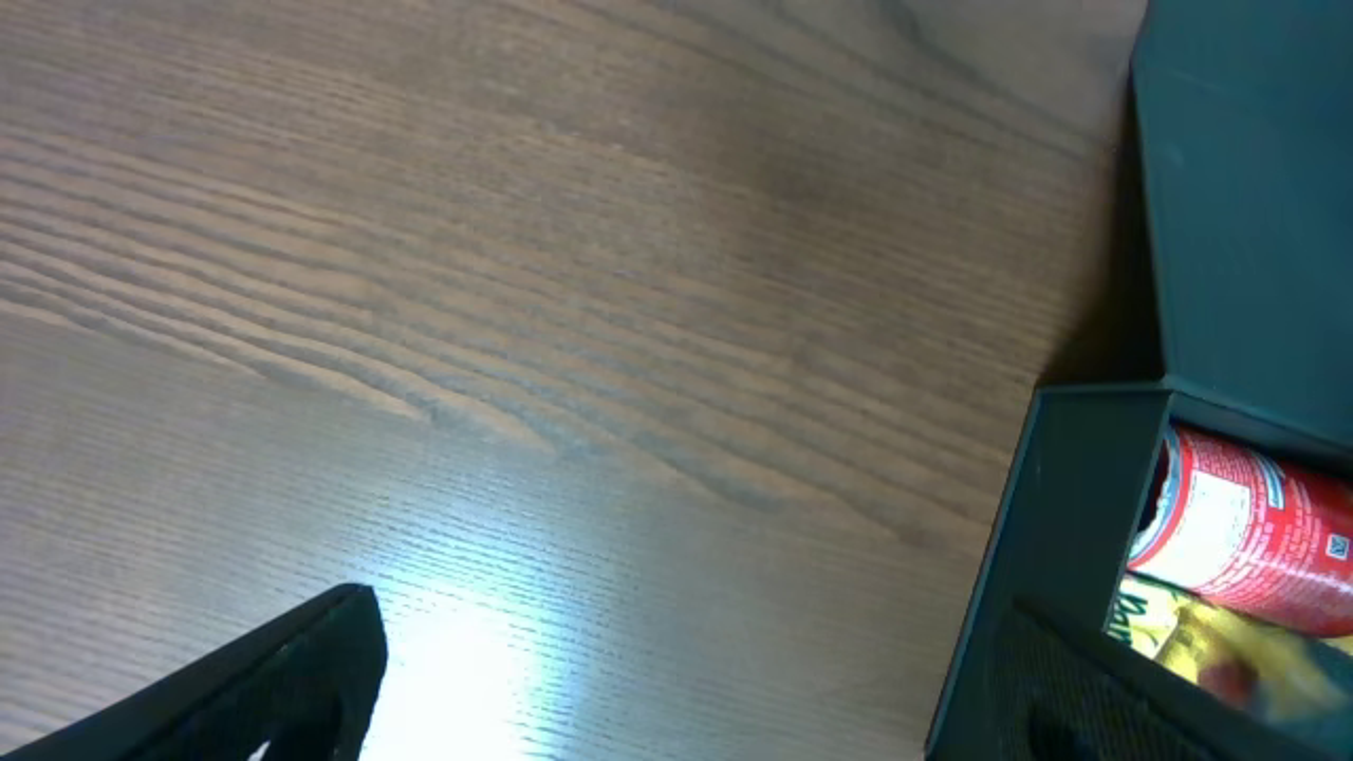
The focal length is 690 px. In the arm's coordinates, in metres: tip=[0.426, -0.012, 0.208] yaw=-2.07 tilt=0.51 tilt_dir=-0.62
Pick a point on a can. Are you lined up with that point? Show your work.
Can: at (1248, 521)
Going straight down, the gripper lands at: (645, 477)
Gap right in the picture ~ 0.220 m
Gap up in the picture ~ -0.008 m
Picture right, in the arm's axes = (cos(yaw), sin(yaw)) = (cos(-2.07), sin(-2.07)) = (-0.479, -0.878)
Picture up, in the arm's axes = (-sin(yaw), cos(yaw)) = (0.878, -0.479)
Move = gap right * picture right + gap up * picture up = 0.220 * (-0.479, -0.878) + (-0.008) * (0.878, -0.479) = (-0.112, -0.189) m
New position = tip + move = (0.426, -0.012) + (-0.112, -0.189) = (0.314, -0.201) m
Length of the move = sqrt((-0.112)**2 + (-0.189)**2) = 0.220 m
Lined up (within 0.02 m)? 0.220 >= 0.02, so no
